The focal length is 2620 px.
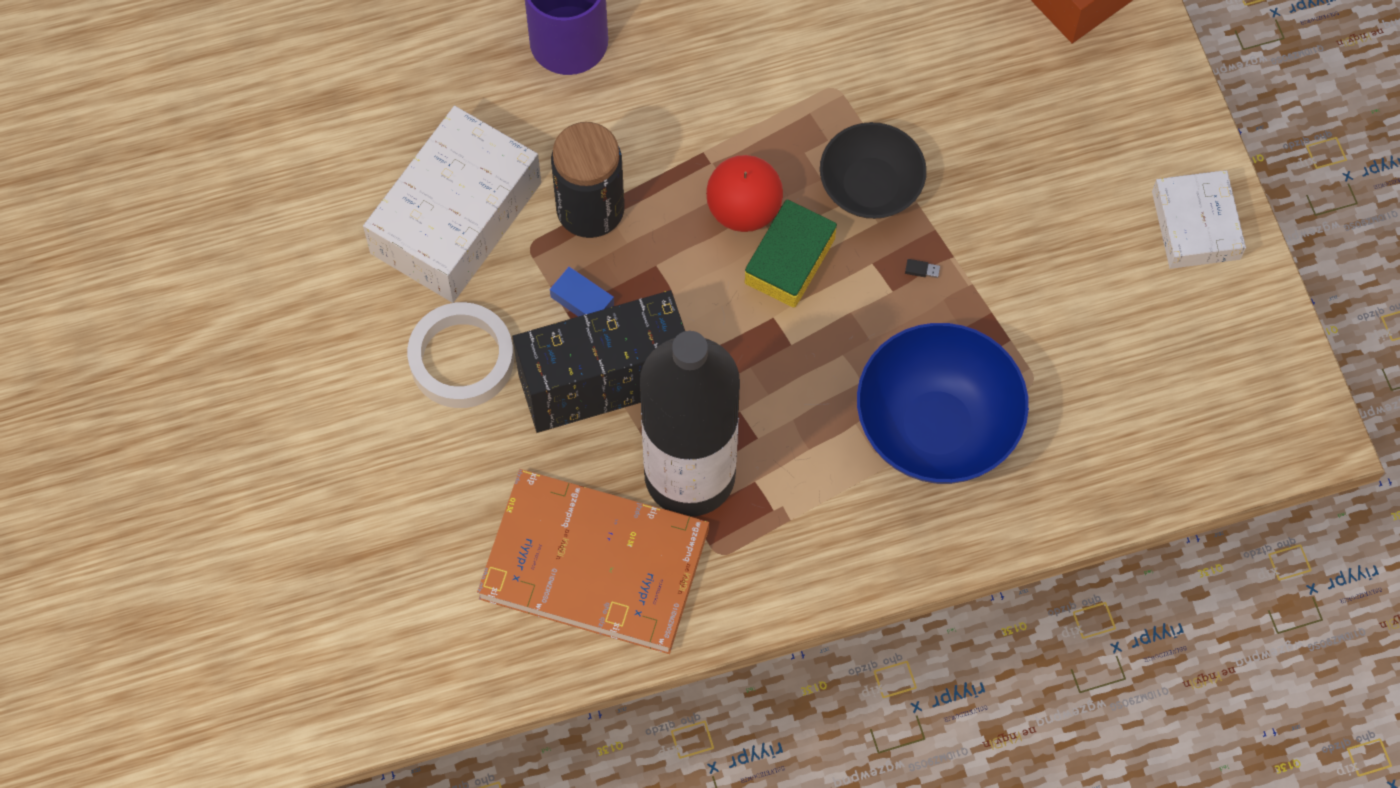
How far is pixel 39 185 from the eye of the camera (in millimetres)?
2627

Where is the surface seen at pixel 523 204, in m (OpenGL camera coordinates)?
(-0.176, 0.189, -2.613)

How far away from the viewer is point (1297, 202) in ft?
11.718

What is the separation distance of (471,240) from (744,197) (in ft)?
0.881

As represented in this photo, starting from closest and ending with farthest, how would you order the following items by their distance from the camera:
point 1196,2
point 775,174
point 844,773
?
point 775,174 < point 844,773 < point 1196,2

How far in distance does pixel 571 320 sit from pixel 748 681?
974 millimetres

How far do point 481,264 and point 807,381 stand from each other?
0.344 meters

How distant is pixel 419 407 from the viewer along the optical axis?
99.94 inches

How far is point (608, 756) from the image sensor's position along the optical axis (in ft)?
10.760

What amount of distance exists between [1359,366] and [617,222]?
4.296 feet

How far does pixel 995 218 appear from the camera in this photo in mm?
2617

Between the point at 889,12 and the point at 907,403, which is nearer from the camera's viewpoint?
the point at 907,403

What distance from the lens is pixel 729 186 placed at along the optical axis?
100.55 inches

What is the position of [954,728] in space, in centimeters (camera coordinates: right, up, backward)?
(32.0, -42.1, -329.5)

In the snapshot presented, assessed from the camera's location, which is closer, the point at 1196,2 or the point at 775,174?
the point at 775,174

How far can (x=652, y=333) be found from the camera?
2.459 metres

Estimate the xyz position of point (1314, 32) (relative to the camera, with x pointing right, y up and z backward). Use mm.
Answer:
(861, 507, -3671)

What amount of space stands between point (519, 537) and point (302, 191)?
17.25 inches

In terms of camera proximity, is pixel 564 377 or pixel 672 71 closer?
pixel 564 377

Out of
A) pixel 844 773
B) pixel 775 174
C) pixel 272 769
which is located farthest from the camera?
pixel 844 773

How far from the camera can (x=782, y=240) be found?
256.8 centimetres

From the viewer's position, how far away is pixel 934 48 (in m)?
2.689

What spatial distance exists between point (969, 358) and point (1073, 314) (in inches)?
4.94
